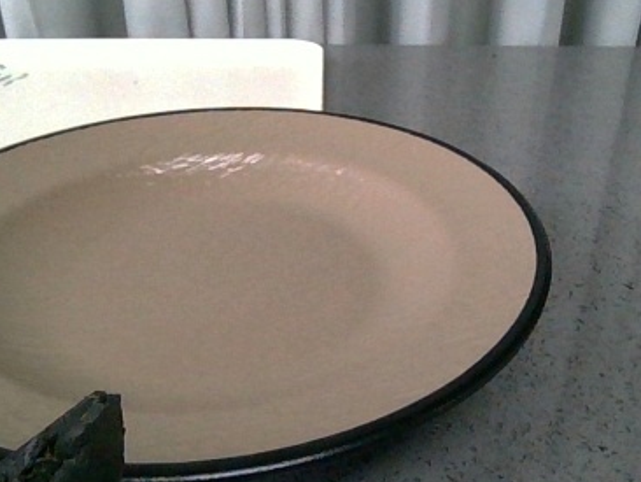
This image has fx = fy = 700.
Q: Okay, point [450, 102] versus the plate near [212, 284]: which one's closer to the camera?
A: the plate near [212, 284]
Q: Point [228, 100] — depth?
A: 51.3 centimetres
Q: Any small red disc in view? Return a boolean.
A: false
Q: Check whether the distance from the camera to point [445, 158] is below 40 centimetres. Return a boolean.
A: true
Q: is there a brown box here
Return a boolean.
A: false
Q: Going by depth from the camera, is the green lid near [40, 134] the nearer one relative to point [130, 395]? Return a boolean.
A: no green lid visible
